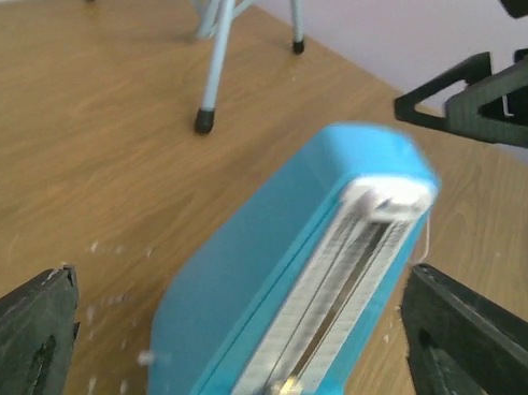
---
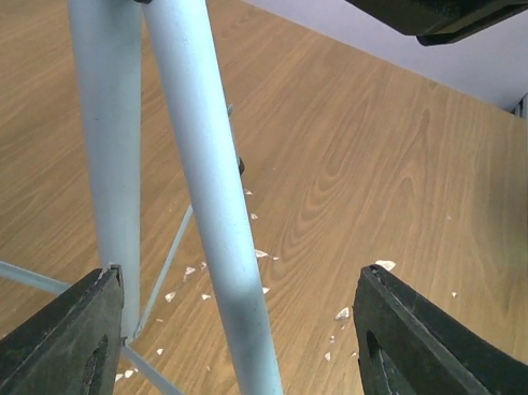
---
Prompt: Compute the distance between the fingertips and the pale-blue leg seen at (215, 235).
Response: 1.4 centimeters

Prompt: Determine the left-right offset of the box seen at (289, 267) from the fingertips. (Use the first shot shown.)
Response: 1.8 centimeters to the right

